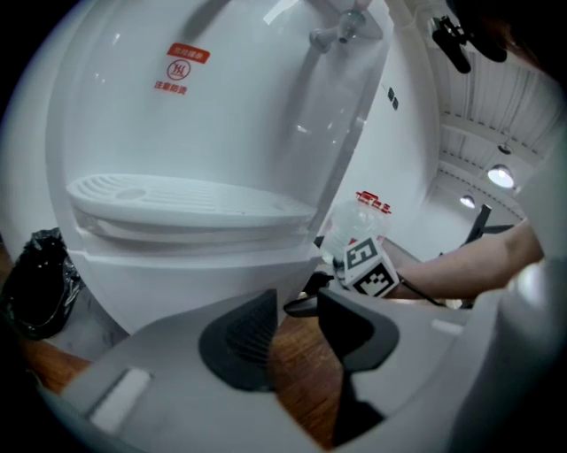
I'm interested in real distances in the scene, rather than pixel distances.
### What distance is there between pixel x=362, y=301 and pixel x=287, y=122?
Approx. 163mm

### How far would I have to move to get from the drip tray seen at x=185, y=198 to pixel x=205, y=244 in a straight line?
Approx. 43mm

